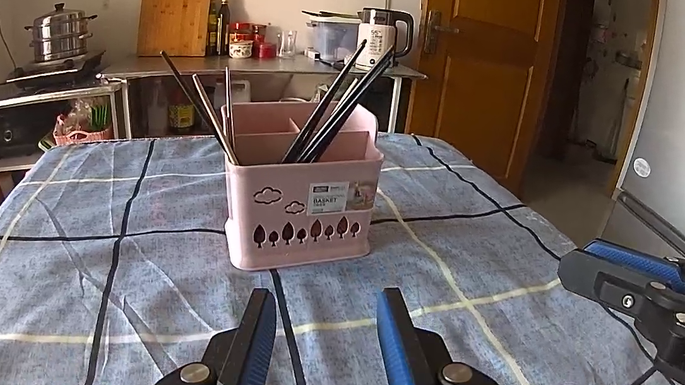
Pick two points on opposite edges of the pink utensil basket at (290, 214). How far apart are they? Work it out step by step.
Physical size ~ 14.2 cm
Edges: (226, 185), (376, 187)
Apparent size = sqrt((376 - 226)**2 + (187 - 185)**2) = 150 px
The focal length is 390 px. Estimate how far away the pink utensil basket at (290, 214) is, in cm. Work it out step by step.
Distance from the camera = focal length * physical size / apparent size = 390 * 14.2 / 150 = 36.9 cm
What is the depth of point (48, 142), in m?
1.19
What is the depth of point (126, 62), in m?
1.33
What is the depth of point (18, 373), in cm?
21.0
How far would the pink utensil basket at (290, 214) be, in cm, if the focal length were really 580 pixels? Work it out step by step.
Distance from the camera = focal length * physical size / apparent size = 580 * 14.2 / 150 = 54.9 cm
